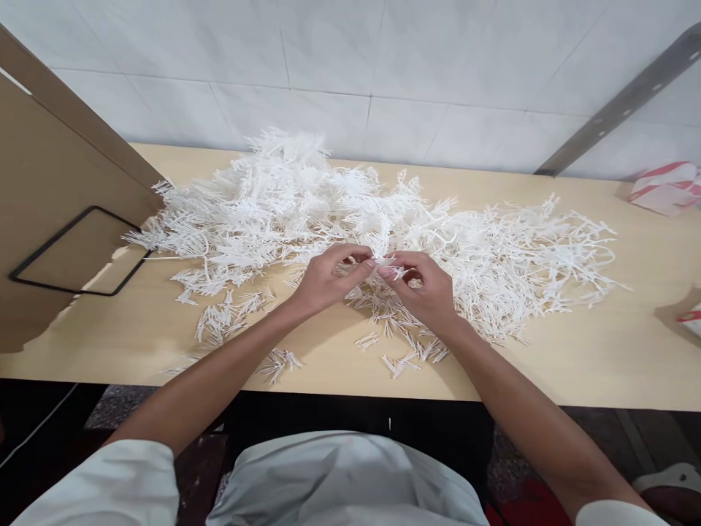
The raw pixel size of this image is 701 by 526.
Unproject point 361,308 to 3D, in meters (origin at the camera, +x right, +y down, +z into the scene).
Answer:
(0.017, 0.090, 0.350)

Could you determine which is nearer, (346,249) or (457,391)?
(346,249)

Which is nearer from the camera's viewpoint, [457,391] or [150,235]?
[457,391]

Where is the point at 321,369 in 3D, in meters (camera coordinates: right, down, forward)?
(-0.038, 0.186, 0.304)

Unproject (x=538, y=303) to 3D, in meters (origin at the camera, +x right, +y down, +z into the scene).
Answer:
(0.303, 0.086, 0.367)

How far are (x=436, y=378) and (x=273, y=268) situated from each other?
0.32 meters

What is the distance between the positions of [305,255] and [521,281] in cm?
36.0

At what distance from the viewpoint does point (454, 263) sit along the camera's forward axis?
38.7 cm

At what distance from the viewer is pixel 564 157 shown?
0.51 metres

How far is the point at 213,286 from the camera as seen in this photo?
346 millimetres

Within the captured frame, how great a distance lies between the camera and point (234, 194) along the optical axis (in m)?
0.35

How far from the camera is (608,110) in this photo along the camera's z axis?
1.374ft

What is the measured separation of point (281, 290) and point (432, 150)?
1.731ft

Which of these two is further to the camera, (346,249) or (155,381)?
(155,381)

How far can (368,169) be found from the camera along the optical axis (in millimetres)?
377

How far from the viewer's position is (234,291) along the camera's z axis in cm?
35.9

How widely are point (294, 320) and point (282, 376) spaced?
11.6 centimetres

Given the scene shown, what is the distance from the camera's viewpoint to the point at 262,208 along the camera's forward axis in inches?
12.66

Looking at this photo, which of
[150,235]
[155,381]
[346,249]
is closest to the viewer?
[346,249]

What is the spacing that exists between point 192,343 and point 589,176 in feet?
3.06

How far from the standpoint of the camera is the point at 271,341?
26.6 centimetres

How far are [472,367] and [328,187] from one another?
376 millimetres

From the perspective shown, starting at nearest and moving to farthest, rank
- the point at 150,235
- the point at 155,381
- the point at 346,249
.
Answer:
the point at 346,249 → the point at 155,381 → the point at 150,235
